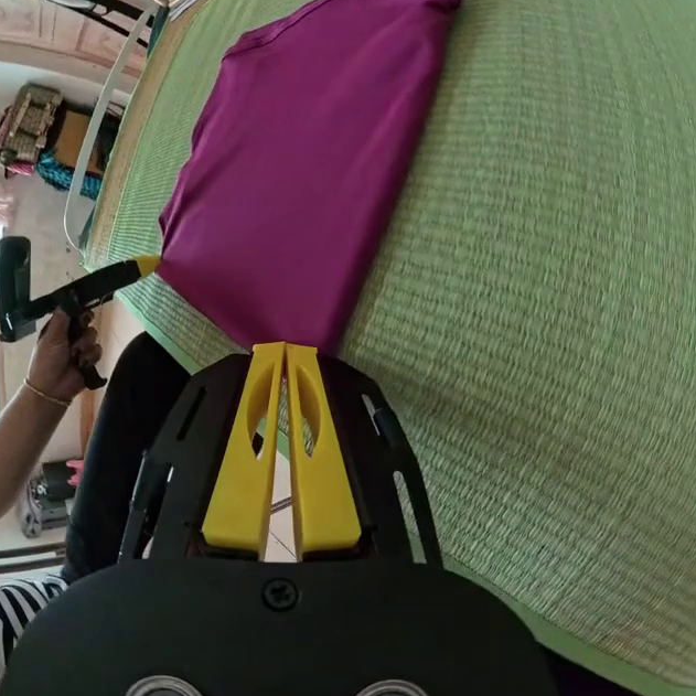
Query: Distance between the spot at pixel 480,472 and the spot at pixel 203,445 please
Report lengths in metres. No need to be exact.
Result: 0.11m
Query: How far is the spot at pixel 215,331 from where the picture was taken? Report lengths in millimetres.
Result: 219mm
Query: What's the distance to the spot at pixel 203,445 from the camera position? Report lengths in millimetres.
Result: 71mm
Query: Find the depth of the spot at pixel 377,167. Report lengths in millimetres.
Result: 151mm
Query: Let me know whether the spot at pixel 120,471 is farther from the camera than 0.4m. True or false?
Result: false
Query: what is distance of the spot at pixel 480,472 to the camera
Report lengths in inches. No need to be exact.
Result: 5in
